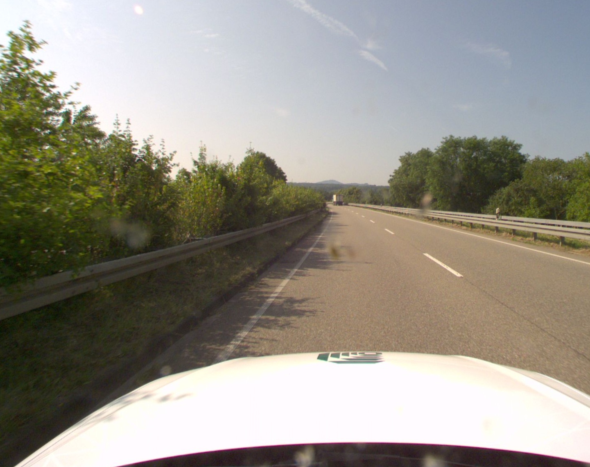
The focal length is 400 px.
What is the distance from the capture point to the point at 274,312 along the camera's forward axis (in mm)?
5941

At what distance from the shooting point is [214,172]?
454 inches

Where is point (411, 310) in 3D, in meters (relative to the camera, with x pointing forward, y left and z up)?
(5.69, -1.71, -1.10)

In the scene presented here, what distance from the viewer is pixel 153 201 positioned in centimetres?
657

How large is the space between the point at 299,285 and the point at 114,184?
3.71 m

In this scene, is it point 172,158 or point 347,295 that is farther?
point 172,158

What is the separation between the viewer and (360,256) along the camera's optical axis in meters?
11.7

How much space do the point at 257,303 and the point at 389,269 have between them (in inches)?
155

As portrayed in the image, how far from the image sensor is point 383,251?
42.0 ft

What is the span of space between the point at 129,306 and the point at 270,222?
979cm

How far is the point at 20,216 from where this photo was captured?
3.33 meters

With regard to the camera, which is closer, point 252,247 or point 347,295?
point 347,295

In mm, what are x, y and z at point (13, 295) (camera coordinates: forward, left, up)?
(3440, 2155, -454)

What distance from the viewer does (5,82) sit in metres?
4.03

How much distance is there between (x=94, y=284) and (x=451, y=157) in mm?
74989

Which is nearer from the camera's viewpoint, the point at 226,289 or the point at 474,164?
the point at 226,289

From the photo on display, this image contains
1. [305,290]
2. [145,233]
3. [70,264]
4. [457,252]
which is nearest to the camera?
[70,264]

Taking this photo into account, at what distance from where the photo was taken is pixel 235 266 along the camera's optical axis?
872 cm

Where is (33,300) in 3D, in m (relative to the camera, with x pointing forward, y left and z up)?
(4.08, 2.38, -0.59)

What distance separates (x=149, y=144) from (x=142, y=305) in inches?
109

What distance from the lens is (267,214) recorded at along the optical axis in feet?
44.7

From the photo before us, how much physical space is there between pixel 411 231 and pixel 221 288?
16.1 metres

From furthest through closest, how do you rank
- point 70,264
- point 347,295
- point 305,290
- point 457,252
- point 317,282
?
1. point 457,252
2. point 317,282
3. point 305,290
4. point 347,295
5. point 70,264
